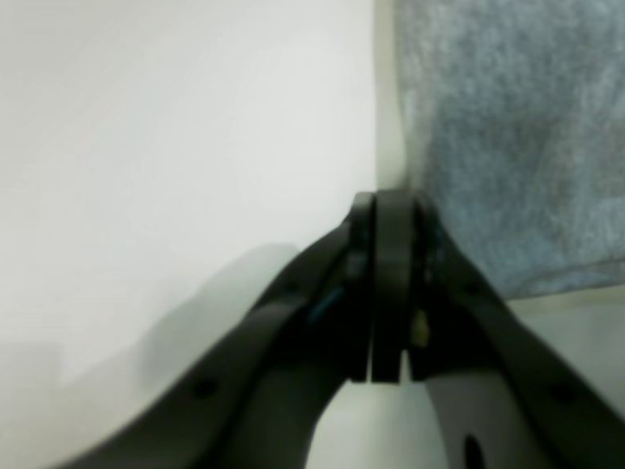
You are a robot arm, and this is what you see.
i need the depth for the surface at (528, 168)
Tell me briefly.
Somewhere near 161 mm.
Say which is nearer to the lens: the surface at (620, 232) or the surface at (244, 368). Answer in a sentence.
That's the surface at (244, 368).
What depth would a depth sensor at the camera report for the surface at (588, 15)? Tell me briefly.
Somewhere near 156 mm.
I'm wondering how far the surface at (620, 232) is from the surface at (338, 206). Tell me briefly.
Just about 122 mm.
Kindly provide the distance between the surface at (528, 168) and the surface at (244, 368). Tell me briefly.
About 140 mm.
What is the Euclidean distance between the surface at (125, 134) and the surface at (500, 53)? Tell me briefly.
Looks like 131 mm.
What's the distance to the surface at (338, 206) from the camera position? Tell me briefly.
Approximately 164 mm.
